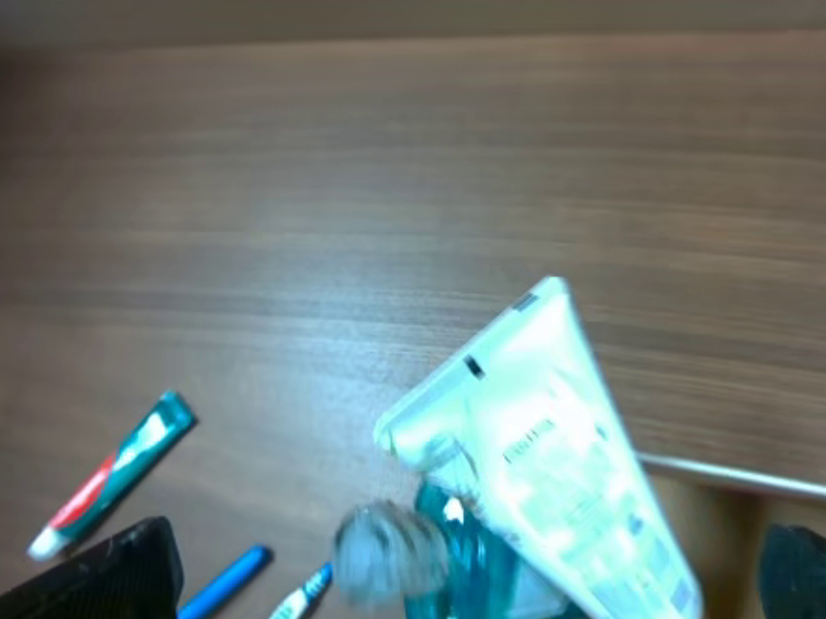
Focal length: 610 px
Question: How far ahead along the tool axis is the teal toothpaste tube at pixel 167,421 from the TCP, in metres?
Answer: 0.295m.

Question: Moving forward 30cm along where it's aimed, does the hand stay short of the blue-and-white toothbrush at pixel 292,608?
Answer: No.

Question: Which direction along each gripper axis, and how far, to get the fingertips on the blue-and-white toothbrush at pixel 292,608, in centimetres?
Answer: Left: 11.8cm, then down: 23.8cm, then forward: 19.2cm.

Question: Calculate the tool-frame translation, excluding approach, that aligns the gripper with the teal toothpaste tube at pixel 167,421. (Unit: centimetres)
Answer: Left: 23.1cm, then down: 17.2cm.

